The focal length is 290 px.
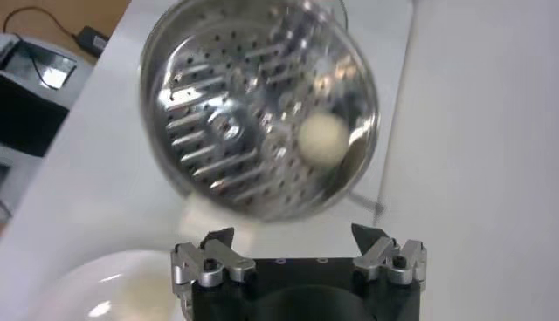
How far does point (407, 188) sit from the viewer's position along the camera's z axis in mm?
571

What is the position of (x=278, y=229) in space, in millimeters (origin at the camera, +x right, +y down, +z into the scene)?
(-7, 118, 533)

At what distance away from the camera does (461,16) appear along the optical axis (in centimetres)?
62.6

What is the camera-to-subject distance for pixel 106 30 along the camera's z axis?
121.0 cm

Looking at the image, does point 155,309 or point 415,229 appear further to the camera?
point 415,229

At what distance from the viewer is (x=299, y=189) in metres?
0.406

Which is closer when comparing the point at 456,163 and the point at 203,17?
the point at 203,17

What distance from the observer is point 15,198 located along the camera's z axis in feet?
2.798

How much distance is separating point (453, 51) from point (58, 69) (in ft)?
3.922

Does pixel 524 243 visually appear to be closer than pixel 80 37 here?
Yes

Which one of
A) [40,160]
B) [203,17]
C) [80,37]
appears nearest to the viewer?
[203,17]

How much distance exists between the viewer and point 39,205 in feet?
1.410

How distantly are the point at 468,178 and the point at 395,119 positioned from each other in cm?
19.4

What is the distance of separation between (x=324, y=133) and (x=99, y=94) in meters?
0.389

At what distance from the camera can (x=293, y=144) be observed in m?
0.415

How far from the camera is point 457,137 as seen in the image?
0.572 metres

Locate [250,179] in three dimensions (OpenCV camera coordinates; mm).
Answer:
(-42, 18, 388)

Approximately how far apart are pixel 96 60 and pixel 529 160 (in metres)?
1.474

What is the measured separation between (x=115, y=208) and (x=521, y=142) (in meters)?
0.788

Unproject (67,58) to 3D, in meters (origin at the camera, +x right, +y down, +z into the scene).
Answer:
(-0.724, -0.365, 0.963)

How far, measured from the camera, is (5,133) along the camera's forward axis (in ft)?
2.566

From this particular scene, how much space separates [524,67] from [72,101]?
1290mm

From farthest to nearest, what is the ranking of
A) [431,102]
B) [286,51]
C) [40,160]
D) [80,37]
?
[80,37] → [40,160] → [431,102] → [286,51]
